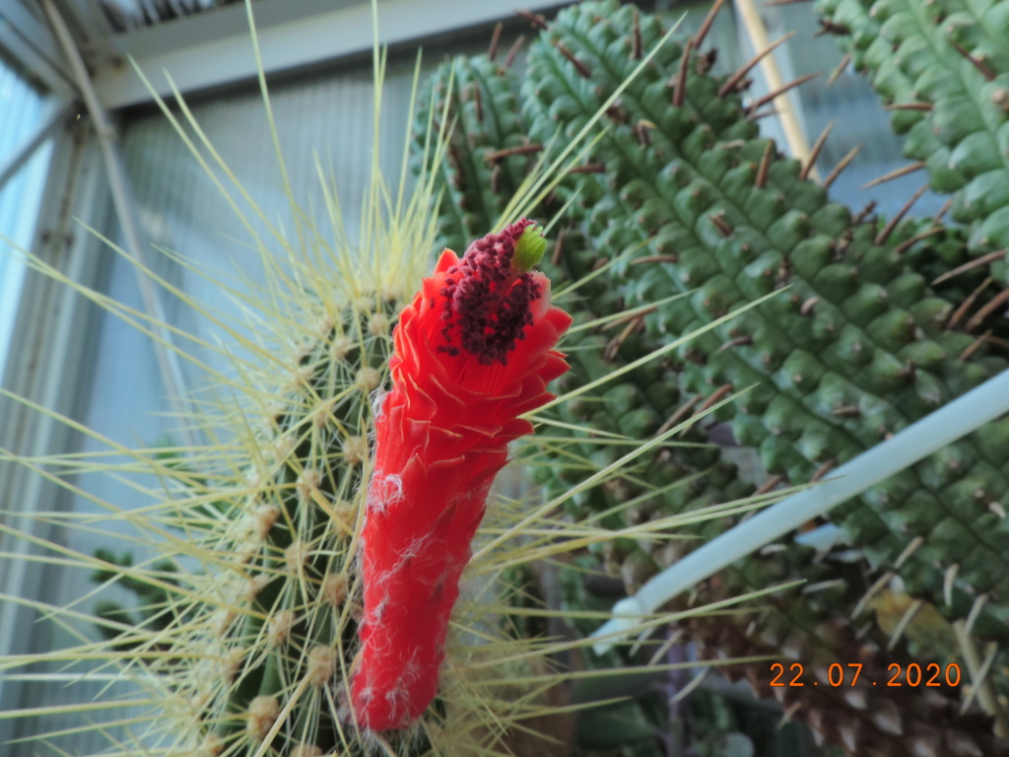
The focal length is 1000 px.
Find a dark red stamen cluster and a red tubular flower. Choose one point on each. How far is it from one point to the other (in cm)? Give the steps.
Dark red stamen cluster: pixel (489, 299), depth ≈ 11.5 cm
Red tubular flower: pixel (444, 453), depth ≈ 12.3 cm
Difference across the image ≈ 1.9 cm
Depth difference = 12.3 - 11.5 = 0.8 cm
Straight-line distance = sqrt(difference across the image^2 + depth difference^2) = sqrt(1.9^2 + 0.8^2) = 2.1 cm
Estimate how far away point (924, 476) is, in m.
0.179
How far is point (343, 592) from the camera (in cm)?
15.1
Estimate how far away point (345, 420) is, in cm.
16.6
